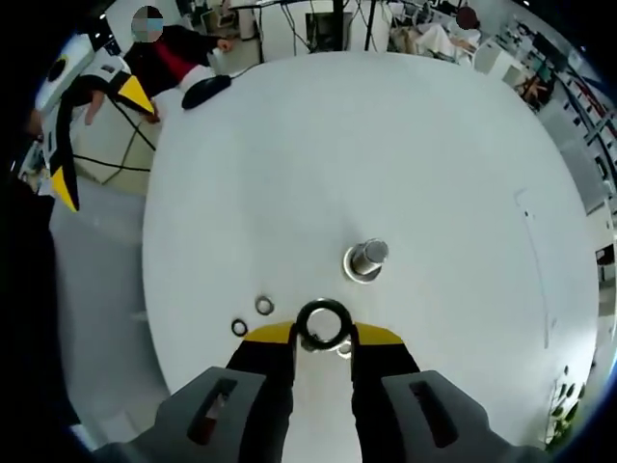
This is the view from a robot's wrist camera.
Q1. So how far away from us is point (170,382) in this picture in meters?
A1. 0.157

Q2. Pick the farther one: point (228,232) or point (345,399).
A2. point (228,232)

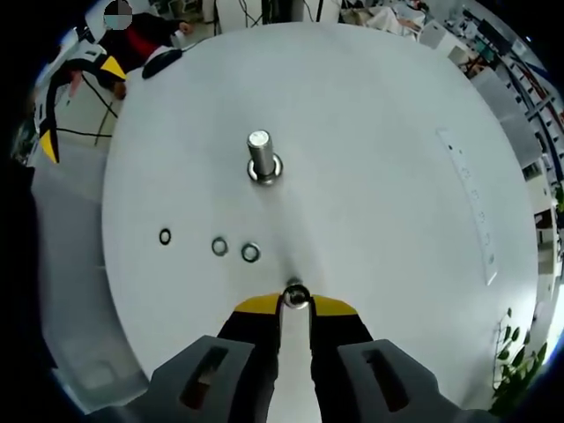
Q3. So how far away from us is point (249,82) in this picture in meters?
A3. 0.229

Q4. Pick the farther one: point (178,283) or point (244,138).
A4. point (244,138)

